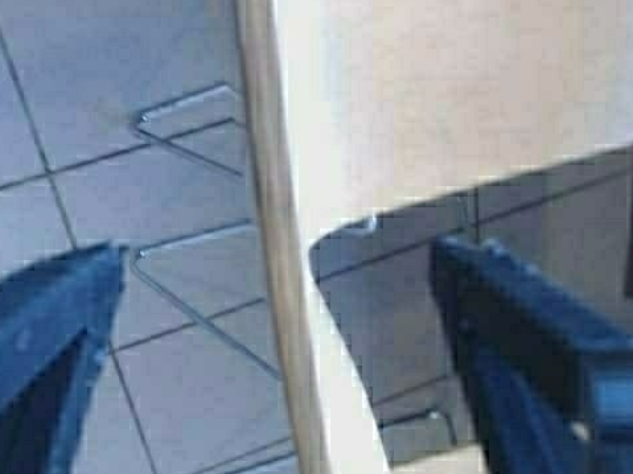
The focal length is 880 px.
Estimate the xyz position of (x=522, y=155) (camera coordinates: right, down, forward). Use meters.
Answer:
(0.165, -0.066, 0.706)

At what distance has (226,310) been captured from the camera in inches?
49.09

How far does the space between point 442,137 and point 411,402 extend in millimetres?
889

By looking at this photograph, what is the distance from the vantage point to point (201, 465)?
1365mm

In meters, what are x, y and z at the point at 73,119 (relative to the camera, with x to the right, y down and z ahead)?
(-0.285, -0.138, 1.023)

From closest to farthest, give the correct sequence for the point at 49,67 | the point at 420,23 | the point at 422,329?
the point at 420,23, the point at 49,67, the point at 422,329

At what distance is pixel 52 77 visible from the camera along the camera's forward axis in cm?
99.0

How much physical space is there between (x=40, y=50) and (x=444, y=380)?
0.854 m

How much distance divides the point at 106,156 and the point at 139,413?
16.28 inches

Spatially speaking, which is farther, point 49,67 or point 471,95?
point 49,67

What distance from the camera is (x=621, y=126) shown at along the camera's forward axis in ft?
2.365

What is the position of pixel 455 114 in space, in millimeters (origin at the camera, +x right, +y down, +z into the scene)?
(102, -90, 646)

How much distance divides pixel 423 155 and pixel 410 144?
2.0cm

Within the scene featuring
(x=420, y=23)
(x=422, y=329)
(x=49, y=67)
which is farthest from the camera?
(x=422, y=329)

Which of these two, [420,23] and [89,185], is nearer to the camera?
[420,23]

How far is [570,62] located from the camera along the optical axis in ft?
2.107

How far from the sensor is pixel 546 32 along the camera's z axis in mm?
613

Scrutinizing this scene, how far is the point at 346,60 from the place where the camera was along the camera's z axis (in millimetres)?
604

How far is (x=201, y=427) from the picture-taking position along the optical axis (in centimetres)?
132.8

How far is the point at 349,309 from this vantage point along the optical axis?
133.1 centimetres

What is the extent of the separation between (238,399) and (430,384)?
33.8 cm

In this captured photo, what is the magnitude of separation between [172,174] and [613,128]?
574 mm
